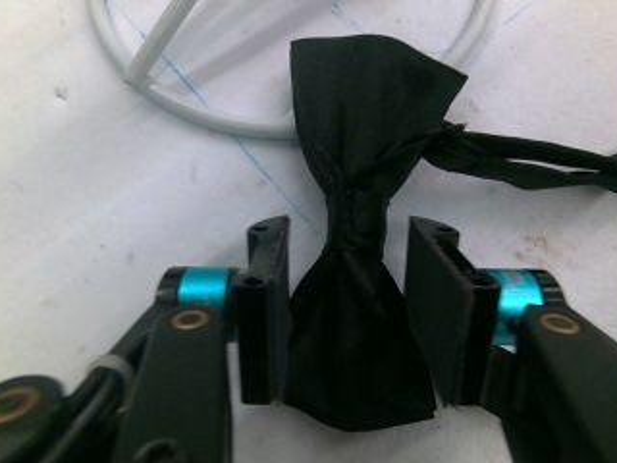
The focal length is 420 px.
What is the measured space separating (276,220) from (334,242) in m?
0.01

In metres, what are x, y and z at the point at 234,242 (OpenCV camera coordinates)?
(-0.021, 0.003, 0.118)

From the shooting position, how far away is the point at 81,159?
0.13m

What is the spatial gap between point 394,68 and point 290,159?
1.50 inches

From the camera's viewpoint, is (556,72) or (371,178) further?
(556,72)

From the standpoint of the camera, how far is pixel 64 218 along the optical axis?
0.12 meters

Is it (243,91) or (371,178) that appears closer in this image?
(371,178)

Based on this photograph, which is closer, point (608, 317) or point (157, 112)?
point (608, 317)

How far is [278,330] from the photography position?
0.07 metres

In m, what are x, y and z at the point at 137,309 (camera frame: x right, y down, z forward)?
(-0.047, 0.021, 0.114)

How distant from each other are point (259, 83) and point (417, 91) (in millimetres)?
49

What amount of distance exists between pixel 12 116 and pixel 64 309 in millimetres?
65

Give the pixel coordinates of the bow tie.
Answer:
(363,253)

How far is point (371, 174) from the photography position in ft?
0.34

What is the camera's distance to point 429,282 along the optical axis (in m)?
0.08

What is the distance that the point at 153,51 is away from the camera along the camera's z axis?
0.405 ft

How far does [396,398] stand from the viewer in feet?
0.31

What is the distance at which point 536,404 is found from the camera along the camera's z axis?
0.06 m
